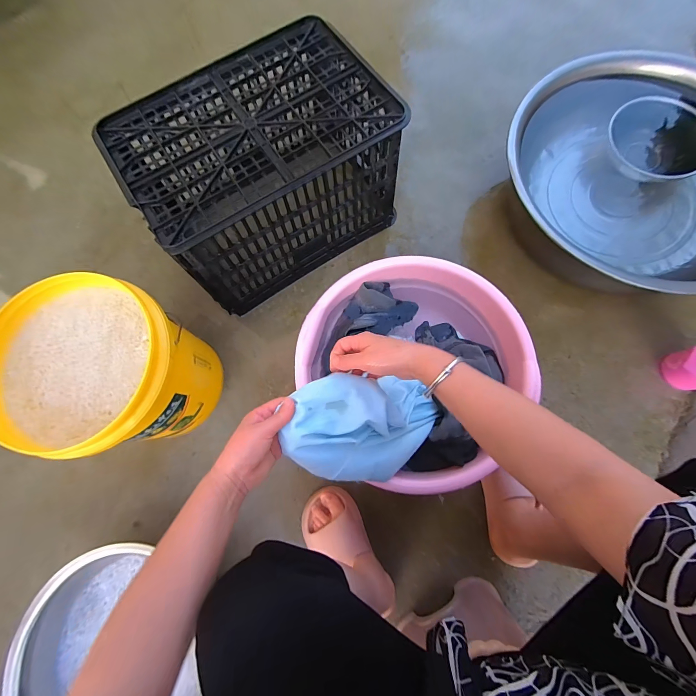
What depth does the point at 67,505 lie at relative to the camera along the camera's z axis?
58.1 centimetres

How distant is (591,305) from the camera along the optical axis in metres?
0.68

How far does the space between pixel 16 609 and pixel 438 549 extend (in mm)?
790

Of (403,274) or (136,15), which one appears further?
(136,15)

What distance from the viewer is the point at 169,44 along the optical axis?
3.080 ft

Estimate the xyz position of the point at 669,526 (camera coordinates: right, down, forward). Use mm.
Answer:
(199, 111, 188)

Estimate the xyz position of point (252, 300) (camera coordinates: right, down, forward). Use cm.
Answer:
(-22.2, -10.8, 71.3)

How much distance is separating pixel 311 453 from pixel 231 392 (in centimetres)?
35.7

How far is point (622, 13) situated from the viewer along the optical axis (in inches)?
38.63

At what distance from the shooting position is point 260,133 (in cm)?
53.3

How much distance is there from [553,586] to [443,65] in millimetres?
1370

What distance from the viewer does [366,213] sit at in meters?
0.70

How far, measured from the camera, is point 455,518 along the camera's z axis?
1.970 feet

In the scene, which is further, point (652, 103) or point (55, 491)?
point (652, 103)

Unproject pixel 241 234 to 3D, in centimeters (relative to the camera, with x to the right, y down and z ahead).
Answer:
(-18.6, -19.6, 54.0)

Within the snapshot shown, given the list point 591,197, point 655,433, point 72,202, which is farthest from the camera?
point 72,202

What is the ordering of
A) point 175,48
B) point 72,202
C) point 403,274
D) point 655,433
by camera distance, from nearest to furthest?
point 403,274
point 655,433
point 72,202
point 175,48

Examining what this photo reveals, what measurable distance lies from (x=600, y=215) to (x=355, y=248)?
0.54 metres

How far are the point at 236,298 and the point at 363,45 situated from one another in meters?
0.88

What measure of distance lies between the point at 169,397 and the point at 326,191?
1.440 feet

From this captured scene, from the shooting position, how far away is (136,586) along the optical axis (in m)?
0.25

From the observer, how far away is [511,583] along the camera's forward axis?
21.99 inches

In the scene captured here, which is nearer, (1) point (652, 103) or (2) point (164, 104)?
(2) point (164, 104)
